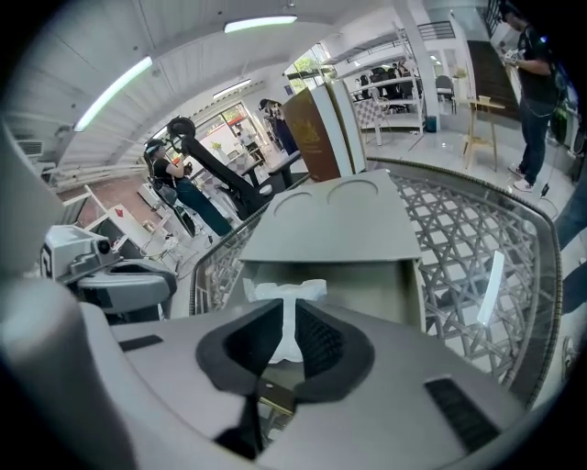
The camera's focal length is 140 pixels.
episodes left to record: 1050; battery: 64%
Query: How much distance separates the camera from point (404, 314), in mm?
Result: 109 mm
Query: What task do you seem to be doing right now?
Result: I seem to be handling a small white item at an open grey drawer-like box.
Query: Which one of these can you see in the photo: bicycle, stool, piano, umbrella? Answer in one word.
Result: Stool
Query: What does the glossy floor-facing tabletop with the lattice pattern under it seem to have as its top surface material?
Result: Its top surface seems to be clear glass.
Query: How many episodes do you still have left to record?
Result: I have 1050 episodes left to record.
Query: Depth order question: does point (337, 128) come after the grey box at (341, 224) going away from the camera?
Result: Yes
